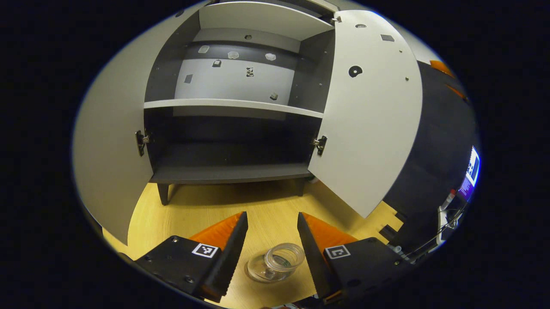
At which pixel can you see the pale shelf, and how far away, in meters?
[231,104], 0.241 meters

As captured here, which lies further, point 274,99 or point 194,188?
point 274,99

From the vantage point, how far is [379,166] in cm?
21.4

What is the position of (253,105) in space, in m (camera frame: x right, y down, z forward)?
(-0.043, -0.120, 0.261)

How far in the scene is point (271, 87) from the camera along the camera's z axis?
1.646 feet

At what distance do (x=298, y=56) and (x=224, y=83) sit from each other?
35.0cm

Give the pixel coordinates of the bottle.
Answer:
(275,262)

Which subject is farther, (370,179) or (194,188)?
(194,188)

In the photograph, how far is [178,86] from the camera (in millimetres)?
367

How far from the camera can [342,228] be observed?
35.2 cm

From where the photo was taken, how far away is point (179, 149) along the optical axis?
0.393 metres

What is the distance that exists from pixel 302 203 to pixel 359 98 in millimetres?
406

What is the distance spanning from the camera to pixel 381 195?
206 mm

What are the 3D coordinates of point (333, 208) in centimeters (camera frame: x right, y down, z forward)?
(21.7, 21.7, 44.0)

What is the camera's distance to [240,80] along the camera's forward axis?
44.7 centimetres

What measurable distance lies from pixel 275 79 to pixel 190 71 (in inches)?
13.88

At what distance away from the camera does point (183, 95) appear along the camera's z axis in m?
0.398

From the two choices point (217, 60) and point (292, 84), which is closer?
point (217, 60)

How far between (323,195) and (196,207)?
0.465 metres

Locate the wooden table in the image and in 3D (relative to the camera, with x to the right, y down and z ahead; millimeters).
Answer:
[270, 206], at (-12, 180, 414)
